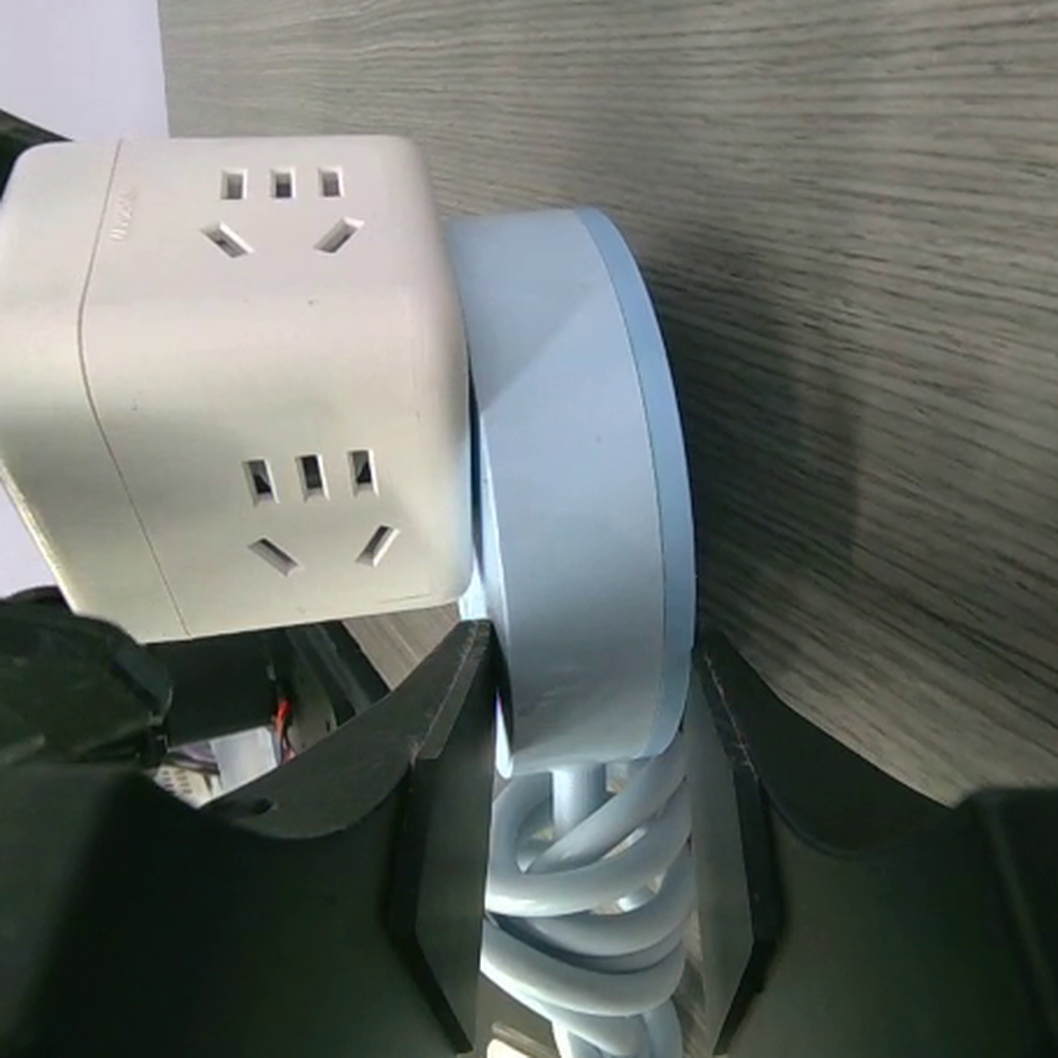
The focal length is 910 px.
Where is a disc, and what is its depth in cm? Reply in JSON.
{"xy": [574, 474], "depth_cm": 12.3}
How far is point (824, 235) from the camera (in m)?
0.141
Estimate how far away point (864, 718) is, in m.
0.149
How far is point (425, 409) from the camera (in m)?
0.118
